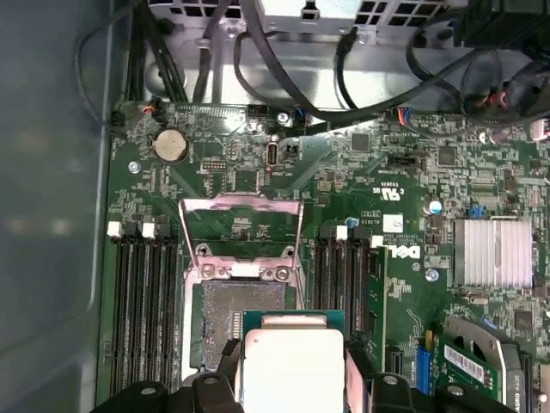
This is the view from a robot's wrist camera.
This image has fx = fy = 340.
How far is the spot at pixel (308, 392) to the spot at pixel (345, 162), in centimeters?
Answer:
14.0
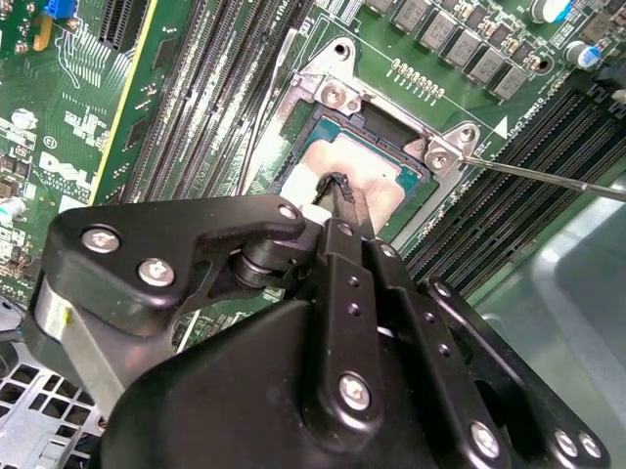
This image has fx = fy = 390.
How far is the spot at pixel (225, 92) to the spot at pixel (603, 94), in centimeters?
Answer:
12.6
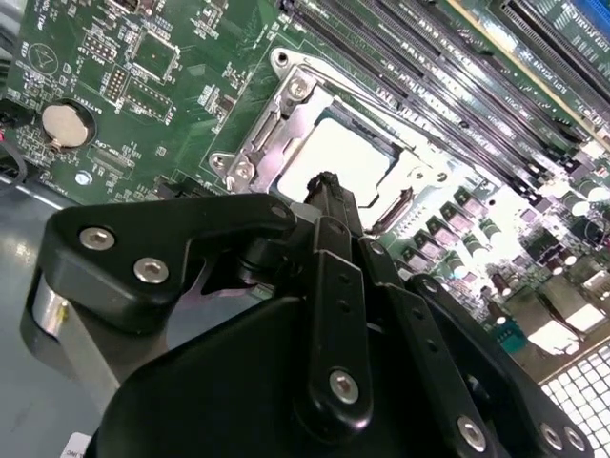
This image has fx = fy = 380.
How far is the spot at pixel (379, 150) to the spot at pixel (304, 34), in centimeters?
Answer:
6.0
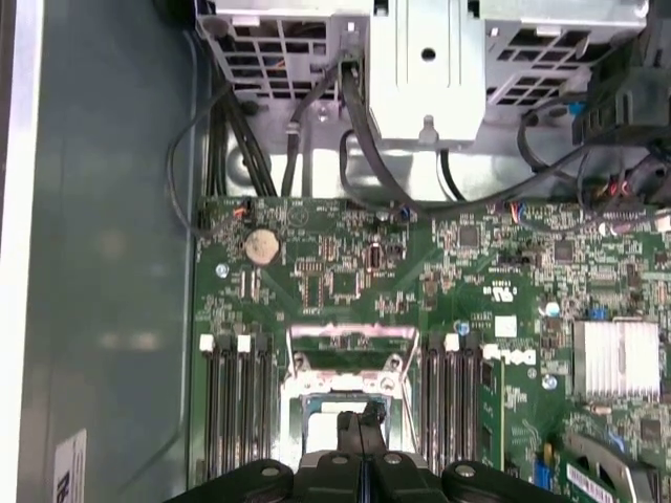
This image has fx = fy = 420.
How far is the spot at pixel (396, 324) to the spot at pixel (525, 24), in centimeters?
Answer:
16.3
